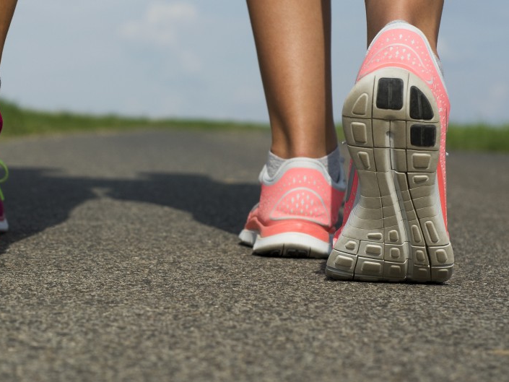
Give your best guess for how wide the pink running shoe at [395, 165] is.
(A) 28 mm (B) 48 mm (C) 81 mm
(C)

Can you tell how far the pink running shoe at [395, 165] is from the camera?
(A) 952 mm (B) 447 mm (C) 2028 mm (D) 4323 mm
(A)

